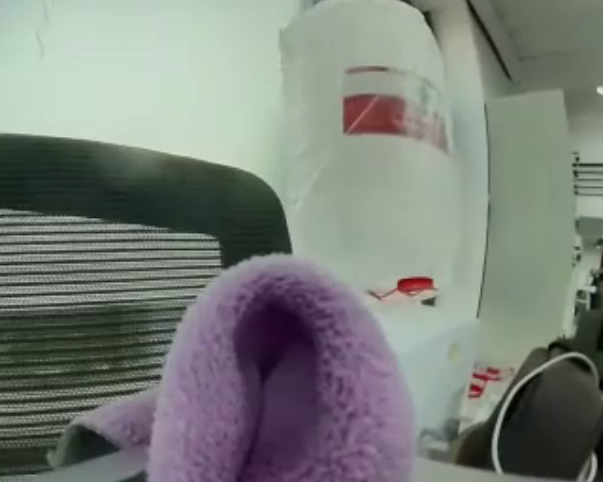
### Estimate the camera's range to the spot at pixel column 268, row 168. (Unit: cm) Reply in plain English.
From the viewpoint of this photo, the spot at pixel column 268, row 168 is 95.7 cm away.

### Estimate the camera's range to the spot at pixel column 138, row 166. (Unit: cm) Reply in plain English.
From the viewpoint of this photo, the spot at pixel column 138, row 166 is 14.1 cm away.

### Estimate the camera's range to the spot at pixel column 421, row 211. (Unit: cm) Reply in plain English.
From the viewpoint of this photo, the spot at pixel column 421, row 211 is 39.9 cm away.

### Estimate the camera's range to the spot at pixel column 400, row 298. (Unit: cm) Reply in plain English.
From the viewpoint of this photo, the spot at pixel column 400, row 298 is 41.2 cm away.

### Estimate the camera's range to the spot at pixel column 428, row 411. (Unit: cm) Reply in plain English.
From the viewpoint of this photo, the spot at pixel column 428, row 411 is 32.6 cm away.

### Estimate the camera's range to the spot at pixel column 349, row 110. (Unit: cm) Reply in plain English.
From the viewpoint of this photo, the spot at pixel column 349, row 110 is 39.4 cm away.

